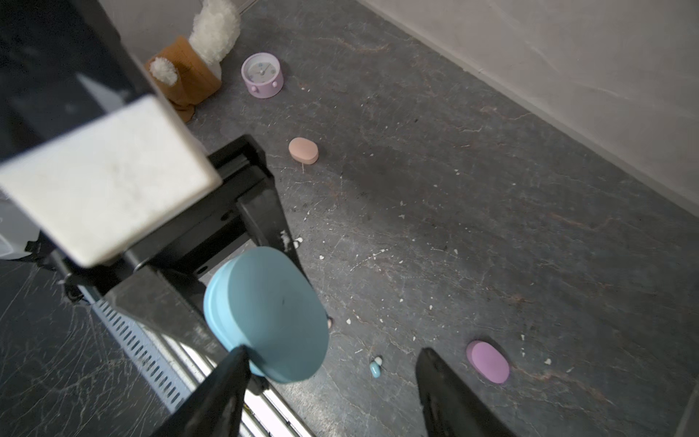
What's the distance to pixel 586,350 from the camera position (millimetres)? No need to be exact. 399 mm
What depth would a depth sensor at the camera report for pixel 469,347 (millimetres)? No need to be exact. 391 mm
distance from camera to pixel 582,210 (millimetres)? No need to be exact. 460 mm
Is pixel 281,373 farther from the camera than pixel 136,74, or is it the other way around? Pixel 281,373
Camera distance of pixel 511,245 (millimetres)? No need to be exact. 446 mm
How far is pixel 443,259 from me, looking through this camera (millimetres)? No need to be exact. 442 mm
